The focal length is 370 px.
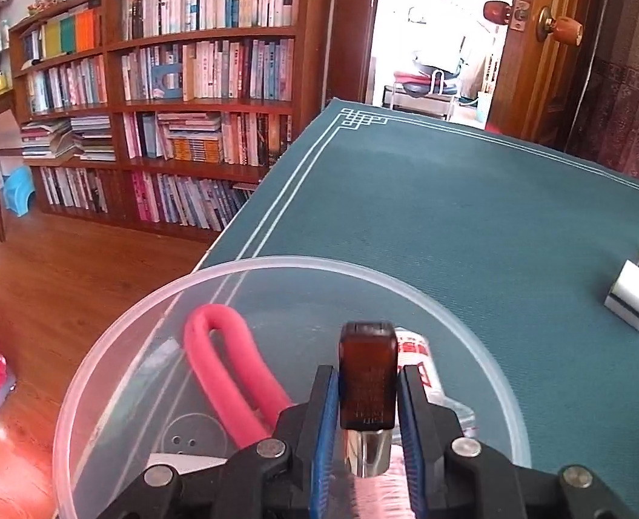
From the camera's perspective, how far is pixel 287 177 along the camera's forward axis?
374mm

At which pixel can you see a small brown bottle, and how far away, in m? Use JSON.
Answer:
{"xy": [367, 383], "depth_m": 0.107}

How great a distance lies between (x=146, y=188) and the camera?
1.418 metres

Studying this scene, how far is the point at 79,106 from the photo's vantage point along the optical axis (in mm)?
1267

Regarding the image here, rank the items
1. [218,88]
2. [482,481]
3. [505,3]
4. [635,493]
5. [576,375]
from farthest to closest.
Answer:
[218,88] → [505,3] → [576,375] → [635,493] → [482,481]

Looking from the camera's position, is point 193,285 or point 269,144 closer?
point 193,285

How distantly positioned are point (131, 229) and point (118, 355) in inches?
60.47

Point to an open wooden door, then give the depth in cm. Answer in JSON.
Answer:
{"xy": [549, 20], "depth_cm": 43.7}

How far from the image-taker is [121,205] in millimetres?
1515

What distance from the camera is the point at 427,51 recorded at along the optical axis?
2.485 metres

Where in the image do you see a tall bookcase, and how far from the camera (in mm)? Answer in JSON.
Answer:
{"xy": [180, 99], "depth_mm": 1166}

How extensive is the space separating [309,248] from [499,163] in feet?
0.993

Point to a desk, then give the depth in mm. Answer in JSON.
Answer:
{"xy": [495, 232], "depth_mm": 315}

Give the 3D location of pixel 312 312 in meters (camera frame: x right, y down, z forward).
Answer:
(-0.005, 0.032, 0.224)

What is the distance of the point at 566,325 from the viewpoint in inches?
9.01

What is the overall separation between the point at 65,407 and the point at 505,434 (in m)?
0.210

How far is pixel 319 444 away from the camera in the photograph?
0.080 meters

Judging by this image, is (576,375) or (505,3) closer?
(576,375)

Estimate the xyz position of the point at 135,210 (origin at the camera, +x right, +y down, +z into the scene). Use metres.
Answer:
(-0.820, -0.224, 1.509)

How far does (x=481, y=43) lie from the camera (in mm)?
3337

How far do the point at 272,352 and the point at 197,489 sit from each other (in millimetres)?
141
